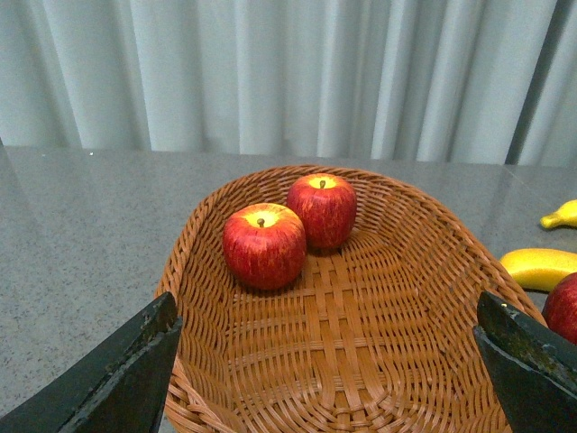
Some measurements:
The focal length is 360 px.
Scanning the image like a line of English text, which would you come to first, the banana @ (537, 268) or the apple @ (263, 234)?
Answer: the apple
Suppose a calibration error shifted a marker from the apple @ (263, 234) to the banana @ (537, 268). In which direction is the shift, right or left?
Answer: right
